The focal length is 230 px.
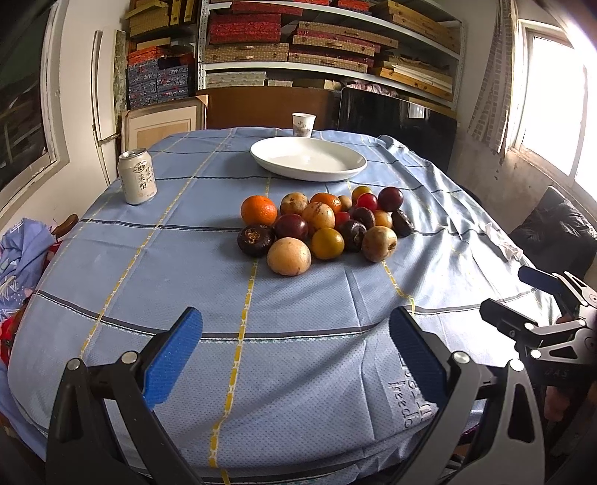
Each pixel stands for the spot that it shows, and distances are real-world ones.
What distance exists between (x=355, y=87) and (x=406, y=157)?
1011 millimetres

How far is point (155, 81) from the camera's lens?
3.500ft

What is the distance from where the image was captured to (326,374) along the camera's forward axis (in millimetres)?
138

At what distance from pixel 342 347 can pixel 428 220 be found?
12.49 inches

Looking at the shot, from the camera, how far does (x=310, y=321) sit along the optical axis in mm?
190

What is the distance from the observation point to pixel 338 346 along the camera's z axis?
166 millimetres

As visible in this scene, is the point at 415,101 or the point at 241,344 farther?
the point at 415,101

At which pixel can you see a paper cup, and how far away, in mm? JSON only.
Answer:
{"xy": [303, 123], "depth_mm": 620}

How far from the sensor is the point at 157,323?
0.579 feet

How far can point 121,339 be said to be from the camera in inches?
6.05

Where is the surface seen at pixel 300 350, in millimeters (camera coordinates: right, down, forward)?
(4, 80, 164)

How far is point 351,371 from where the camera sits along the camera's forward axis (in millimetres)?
143

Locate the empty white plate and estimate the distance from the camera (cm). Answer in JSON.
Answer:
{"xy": [308, 157], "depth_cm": 52.6}

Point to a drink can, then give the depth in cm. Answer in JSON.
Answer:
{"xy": [137, 176], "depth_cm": 30.2}

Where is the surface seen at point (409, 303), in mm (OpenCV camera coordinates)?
(107, 54, 191)

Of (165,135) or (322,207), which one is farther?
(165,135)

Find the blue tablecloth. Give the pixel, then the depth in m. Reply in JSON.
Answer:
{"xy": [187, 284], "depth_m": 0.219}

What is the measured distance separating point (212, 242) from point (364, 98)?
1.41 meters

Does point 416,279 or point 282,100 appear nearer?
point 416,279

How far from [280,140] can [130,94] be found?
5.006ft

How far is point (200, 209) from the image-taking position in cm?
33.1
